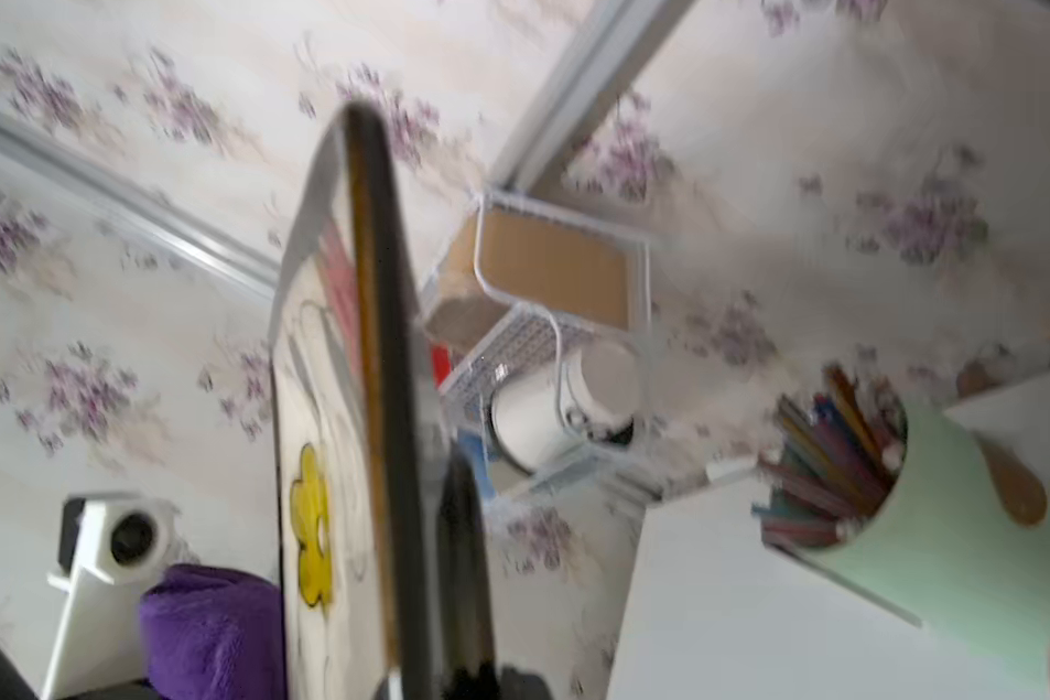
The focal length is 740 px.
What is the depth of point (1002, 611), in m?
0.40
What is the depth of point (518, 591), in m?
0.89
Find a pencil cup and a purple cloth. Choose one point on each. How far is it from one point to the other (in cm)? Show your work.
Pencil cup: at (994, 558), depth ~ 38.7 cm
Purple cloth: at (215, 613), depth ~ 25.4 cm
Gap in the image plane ~ 36.6 cm
Depth gap = 38.7 - 25.4 = 13.3 cm
Total distance = sqrt(gap in the image plane**2 + depth gap**2) = sqrt(36.6**2 + 13.3**2) = 38.9 cm
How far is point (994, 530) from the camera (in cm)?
38.6
